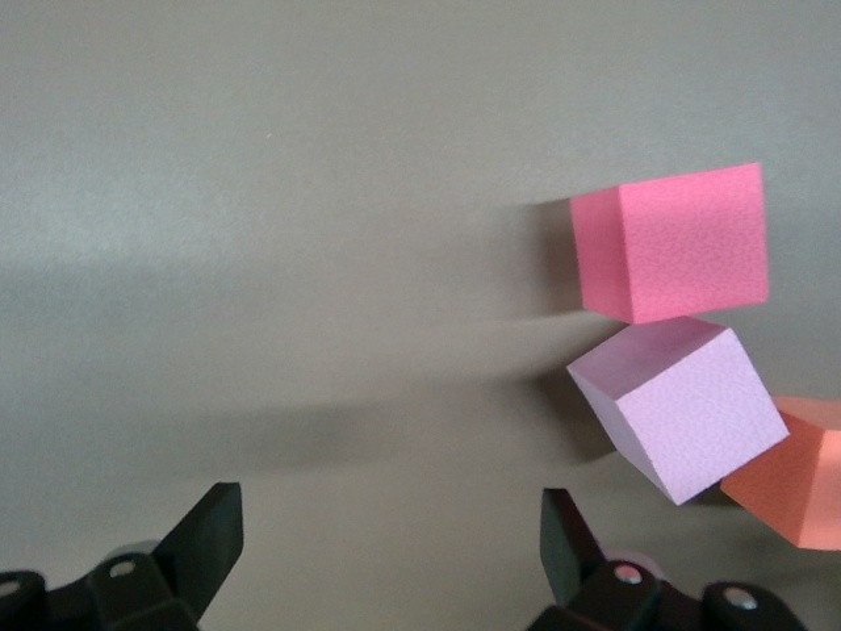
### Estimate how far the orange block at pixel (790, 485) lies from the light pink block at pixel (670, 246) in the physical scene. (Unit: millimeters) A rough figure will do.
141 millimetres

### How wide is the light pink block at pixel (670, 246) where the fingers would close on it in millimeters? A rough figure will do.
58 millimetres

